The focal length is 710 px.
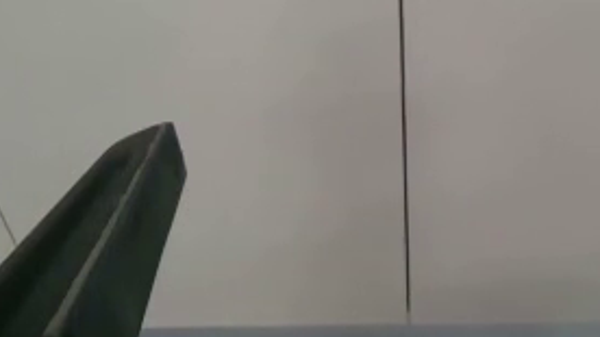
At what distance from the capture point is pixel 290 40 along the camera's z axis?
576 mm

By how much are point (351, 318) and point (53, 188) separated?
331 millimetres

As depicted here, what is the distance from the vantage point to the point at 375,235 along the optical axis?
697 mm

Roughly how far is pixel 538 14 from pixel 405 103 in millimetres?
133

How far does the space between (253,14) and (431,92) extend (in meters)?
0.160

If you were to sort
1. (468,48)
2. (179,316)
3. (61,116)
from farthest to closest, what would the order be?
(179,316) → (61,116) → (468,48)

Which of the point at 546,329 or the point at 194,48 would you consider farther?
the point at 546,329

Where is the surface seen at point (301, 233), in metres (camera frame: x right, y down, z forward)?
(0.003, 0.065, 0.704)

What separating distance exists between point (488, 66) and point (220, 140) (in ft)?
0.800

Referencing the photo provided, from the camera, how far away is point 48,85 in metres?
0.629

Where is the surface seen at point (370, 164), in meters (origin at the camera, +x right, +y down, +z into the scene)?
(0.066, -0.004, 0.644)

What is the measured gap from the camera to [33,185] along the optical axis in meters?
0.701

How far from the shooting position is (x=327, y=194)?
67.0 centimetres

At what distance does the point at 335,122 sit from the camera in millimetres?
619

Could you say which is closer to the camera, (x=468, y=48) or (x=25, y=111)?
(x=468, y=48)

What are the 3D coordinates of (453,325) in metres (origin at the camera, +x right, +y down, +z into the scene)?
(0.172, 0.175, 0.769)

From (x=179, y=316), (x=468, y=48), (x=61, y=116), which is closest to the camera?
(x=468, y=48)

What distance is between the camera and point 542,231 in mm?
671

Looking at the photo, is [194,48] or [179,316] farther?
[179,316]

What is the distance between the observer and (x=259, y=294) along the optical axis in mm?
762

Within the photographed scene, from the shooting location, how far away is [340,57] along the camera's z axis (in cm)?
58.0

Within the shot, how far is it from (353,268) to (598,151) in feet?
0.894

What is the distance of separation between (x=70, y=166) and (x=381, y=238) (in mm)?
299
